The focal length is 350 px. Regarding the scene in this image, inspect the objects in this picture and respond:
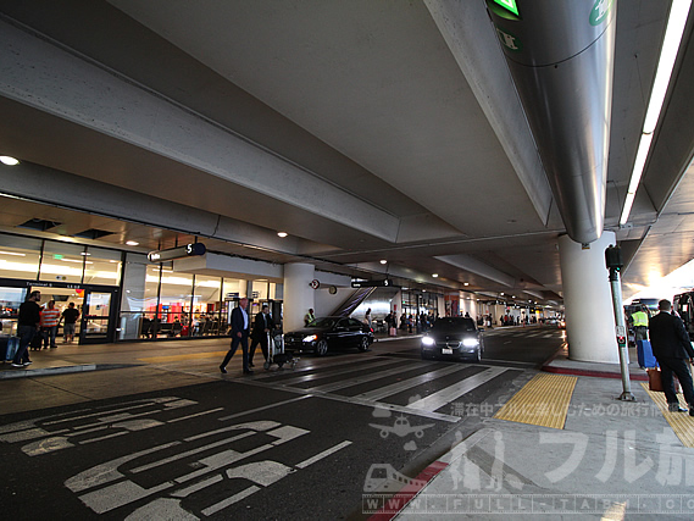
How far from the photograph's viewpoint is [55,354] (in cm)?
1276

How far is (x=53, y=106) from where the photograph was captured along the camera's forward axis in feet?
16.9

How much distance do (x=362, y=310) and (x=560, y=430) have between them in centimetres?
2919

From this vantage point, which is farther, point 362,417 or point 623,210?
point 623,210

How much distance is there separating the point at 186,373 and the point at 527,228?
39.4ft

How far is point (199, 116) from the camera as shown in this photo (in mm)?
7064

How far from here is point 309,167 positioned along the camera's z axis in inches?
379

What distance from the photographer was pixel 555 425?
499cm

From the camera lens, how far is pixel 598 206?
7825 mm

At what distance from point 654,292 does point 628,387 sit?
51913mm

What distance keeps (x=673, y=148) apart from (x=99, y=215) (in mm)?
14775

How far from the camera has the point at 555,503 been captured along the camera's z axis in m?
2.96

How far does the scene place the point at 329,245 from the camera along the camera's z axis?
16.6 meters

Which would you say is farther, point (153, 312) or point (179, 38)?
point (153, 312)

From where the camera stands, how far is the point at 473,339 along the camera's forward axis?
12.1 meters

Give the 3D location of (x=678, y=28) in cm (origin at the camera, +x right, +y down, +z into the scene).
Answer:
(329, -230, 359)

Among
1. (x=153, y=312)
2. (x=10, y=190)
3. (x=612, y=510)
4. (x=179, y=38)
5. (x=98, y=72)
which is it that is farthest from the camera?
(x=153, y=312)

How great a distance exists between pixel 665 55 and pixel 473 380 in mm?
7349

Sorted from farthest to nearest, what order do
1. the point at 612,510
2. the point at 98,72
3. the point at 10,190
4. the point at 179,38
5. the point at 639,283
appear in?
the point at 639,283 → the point at 10,190 → the point at 98,72 → the point at 179,38 → the point at 612,510

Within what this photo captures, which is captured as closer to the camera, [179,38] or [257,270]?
[179,38]

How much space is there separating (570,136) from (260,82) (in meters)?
4.21

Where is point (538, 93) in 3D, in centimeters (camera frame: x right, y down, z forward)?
(203, -178, 380)

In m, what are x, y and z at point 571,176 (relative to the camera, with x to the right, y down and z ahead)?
(3.63, -1.36, 5.80)
